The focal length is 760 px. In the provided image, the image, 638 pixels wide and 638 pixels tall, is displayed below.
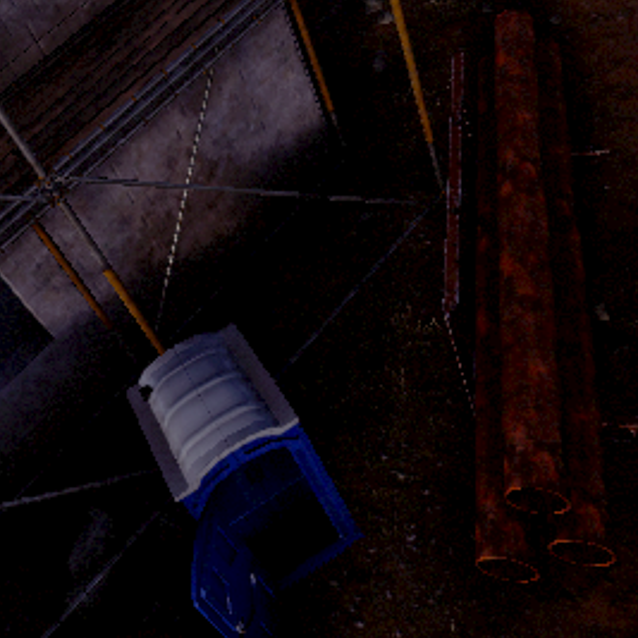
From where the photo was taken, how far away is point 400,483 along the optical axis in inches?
328

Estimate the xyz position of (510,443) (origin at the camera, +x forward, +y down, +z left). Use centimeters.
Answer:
(727, 93, -149)

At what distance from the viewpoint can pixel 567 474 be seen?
23.6 feet

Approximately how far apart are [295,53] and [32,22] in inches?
147

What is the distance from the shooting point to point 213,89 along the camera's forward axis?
28.0 ft

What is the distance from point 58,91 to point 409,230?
4.78 metres

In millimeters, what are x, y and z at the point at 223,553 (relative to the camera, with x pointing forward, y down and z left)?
(6570, 1782, 832)

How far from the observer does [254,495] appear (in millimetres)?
7946

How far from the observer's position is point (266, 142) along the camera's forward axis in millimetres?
9599

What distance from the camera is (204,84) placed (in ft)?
27.6

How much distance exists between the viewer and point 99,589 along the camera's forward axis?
26.6ft

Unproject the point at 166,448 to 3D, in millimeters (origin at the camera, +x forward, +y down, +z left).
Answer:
(6484, 1009, 1293)

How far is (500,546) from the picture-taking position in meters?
7.18

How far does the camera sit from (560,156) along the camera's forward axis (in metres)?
9.42
